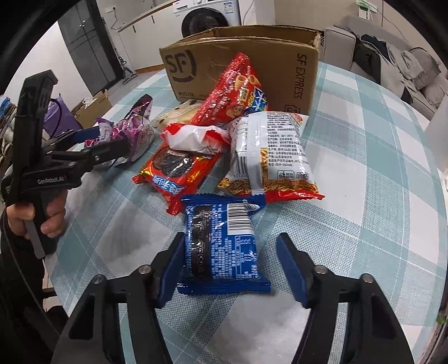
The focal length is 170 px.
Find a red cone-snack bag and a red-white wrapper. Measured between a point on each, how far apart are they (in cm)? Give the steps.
Red cone-snack bag: pixel (232, 87), depth ≈ 13.1 cm
Red-white wrapper: pixel (193, 137), depth ≈ 12.8 cm
Offset in the image plane ≈ 5.9 cm
Depth offset = 13.1 - 12.8 = 0.3 cm
Straight-line distance = √(offset in the image plane² + depth offset²) = √(5.9² + 0.3²) = 5.9 cm
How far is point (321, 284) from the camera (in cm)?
6.2
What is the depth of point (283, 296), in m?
0.105
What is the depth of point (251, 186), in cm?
12.4
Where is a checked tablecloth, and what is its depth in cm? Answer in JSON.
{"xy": [364, 140], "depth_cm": 16.8}
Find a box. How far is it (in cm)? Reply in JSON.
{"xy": [238, 48], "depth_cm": 12.7}
